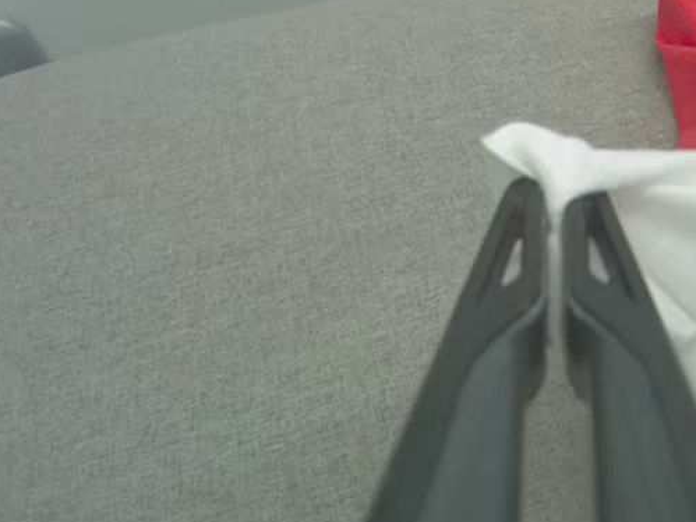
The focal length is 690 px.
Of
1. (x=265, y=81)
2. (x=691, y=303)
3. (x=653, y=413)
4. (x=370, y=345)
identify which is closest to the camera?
(x=653, y=413)

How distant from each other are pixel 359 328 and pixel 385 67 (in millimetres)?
143

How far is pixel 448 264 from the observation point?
0.865 feet

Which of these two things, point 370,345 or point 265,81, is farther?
point 265,81

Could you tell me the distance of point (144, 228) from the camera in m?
0.310

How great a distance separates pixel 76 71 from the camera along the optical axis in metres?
0.399

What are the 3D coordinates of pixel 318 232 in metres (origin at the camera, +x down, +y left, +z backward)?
(-0.012, 0.011, -0.286)

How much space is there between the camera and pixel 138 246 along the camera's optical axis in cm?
30.5

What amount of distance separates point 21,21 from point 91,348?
47.0cm

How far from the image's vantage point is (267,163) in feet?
1.028

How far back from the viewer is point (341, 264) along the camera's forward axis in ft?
0.902

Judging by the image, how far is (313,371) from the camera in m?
0.256

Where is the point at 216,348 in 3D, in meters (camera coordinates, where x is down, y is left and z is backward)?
(0.030, 0.045, -0.270)

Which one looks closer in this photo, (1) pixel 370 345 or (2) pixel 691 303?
(2) pixel 691 303

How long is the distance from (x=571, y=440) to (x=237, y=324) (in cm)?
12.8

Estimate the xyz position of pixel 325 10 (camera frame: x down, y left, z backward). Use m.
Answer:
(-0.143, 0.014, -0.389)

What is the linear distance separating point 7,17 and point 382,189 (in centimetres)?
49.3

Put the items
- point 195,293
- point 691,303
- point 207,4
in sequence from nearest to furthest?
point 691,303, point 195,293, point 207,4

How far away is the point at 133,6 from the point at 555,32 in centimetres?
43.8

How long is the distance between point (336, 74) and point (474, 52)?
0.070 m

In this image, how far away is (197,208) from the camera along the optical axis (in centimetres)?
30.9

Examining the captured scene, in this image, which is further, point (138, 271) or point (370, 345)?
point (138, 271)

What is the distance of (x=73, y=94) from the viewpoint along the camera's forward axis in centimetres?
38.3
